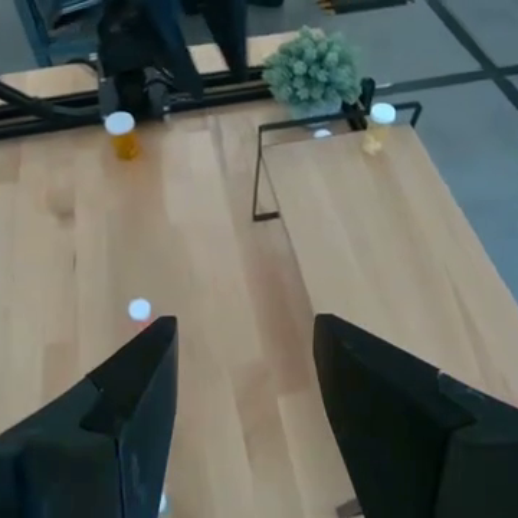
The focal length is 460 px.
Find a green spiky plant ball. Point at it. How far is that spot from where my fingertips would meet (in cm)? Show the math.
Where the fingertips would meet: pixel (251, 336), depth: about 10.9 cm
Green spiky plant ball: pixel (314, 64), depth: about 70.7 cm
Ahead = object depth - fingertip depth = 70.7 - 10.9 = 59.8 cm
Right of the fingertips: about 15.6 cm
Down from the fingertips: about -31.8 cm
Total distance = sqrt(ahead^2 + right^2 + down^2) = sqrt(59.8^2 + 15.6^2 + (-31.8)^2) = 69.5 cm
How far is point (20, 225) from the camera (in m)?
0.73
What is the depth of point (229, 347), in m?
0.60
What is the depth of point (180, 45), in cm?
30.9
